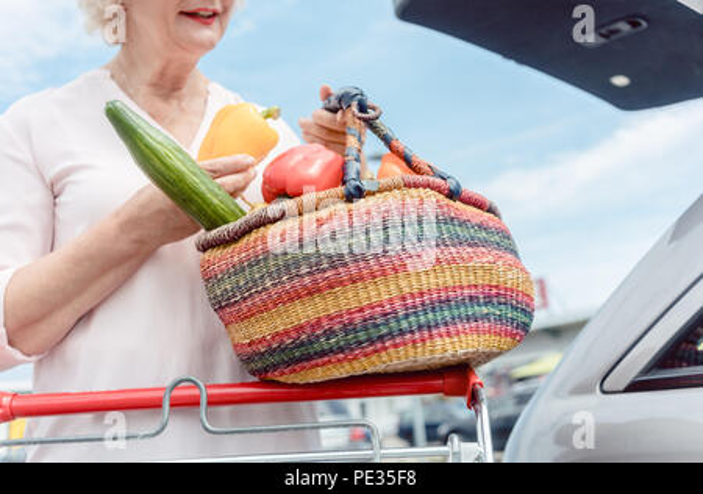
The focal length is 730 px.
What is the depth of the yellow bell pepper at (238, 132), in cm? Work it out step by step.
Opposite edges: (202, 139), (279, 138)
Physical span ≈ 11.3 cm
Span in the image = √((279 − 202)² + (139 − 138)²) = 77 px
Distance = focal length × physical span / span in the image = 730 × 11.3 / 77 = 107.1 cm
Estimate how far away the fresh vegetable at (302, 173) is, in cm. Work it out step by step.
Opposite edges: (262, 180), (344, 161)
Physical span ≈ 11.4 cm
Span in the image = √((344 − 262)² + (180 − 161)²) = 84 px
Distance = focal length × physical span / span in the image = 730 × 11.4 / 84 = 99.1 cm
